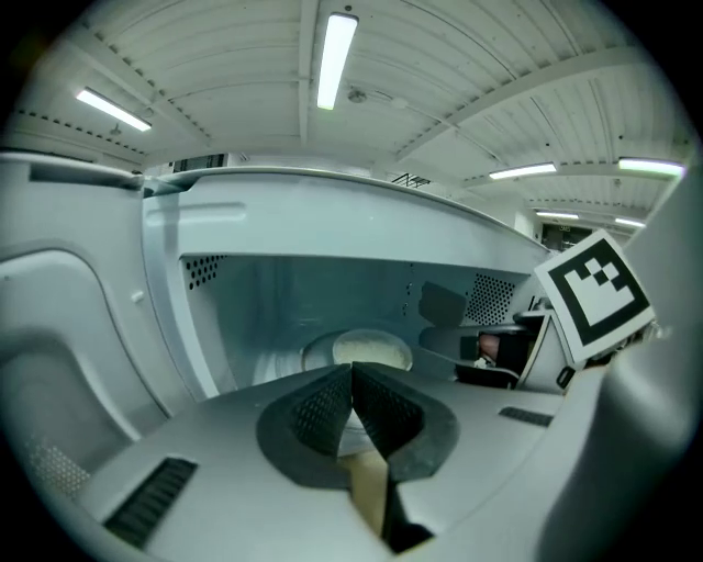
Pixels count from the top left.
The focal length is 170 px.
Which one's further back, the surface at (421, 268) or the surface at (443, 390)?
surface at (421, 268)
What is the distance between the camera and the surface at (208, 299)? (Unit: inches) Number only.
3.2
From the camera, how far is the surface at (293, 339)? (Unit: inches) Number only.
11.0
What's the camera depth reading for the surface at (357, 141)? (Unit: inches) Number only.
102.4
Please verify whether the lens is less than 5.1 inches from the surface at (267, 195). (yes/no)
yes
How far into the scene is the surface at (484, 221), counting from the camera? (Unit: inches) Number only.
3.6
